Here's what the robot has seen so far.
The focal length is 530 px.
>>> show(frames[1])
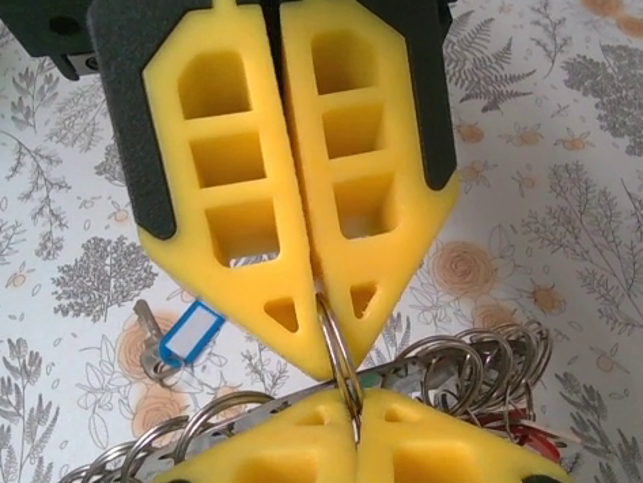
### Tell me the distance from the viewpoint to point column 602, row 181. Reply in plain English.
0.370 m or so.

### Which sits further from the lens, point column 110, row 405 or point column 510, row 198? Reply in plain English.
My answer is point column 510, row 198.

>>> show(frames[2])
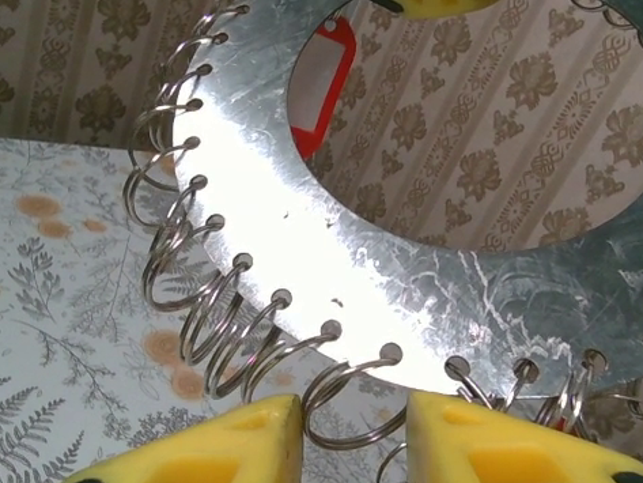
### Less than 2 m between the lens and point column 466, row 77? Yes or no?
yes

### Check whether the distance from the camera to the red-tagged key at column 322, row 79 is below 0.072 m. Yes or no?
no

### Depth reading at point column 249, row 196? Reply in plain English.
0.109 m.

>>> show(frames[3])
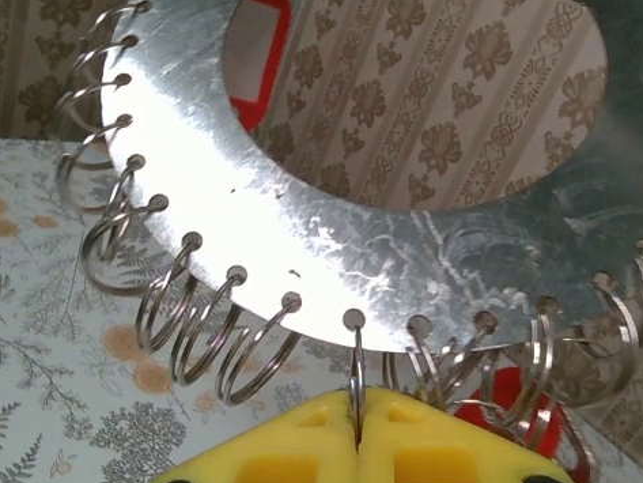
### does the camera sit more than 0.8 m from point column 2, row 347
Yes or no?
no

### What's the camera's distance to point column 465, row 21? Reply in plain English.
Roughly 0.654 m from the viewpoint.

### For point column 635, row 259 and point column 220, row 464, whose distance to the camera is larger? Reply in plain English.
Point column 635, row 259 is farther.

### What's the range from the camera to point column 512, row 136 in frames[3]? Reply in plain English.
0.626 m, roughly.

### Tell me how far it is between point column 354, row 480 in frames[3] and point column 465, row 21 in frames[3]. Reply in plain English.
Best guess: 0.689 m.

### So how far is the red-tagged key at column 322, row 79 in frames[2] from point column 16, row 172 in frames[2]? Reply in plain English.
Best guess: 0.528 m.

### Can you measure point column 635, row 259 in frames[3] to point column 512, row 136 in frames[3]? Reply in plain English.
Estimated: 0.577 m.

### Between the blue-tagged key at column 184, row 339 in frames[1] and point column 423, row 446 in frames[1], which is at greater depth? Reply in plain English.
It's the blue-tagged key at column 184, row 339 in frames[1].

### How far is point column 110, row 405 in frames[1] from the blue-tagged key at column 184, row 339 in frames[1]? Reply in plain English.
Around 0.051 m.

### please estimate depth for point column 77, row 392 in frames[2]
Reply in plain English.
That's 0.374 m.

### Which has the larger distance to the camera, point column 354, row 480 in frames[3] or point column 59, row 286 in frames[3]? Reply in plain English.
I'd go with point column 59, row 286 in frames[3].

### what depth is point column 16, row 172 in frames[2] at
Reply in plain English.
Somewhere near 0.570 m.

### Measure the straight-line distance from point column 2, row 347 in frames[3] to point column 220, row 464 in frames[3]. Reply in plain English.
They're about 0.380 m apart.

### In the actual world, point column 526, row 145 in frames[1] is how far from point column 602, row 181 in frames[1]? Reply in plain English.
Roughly 0.060 m in a straight line.

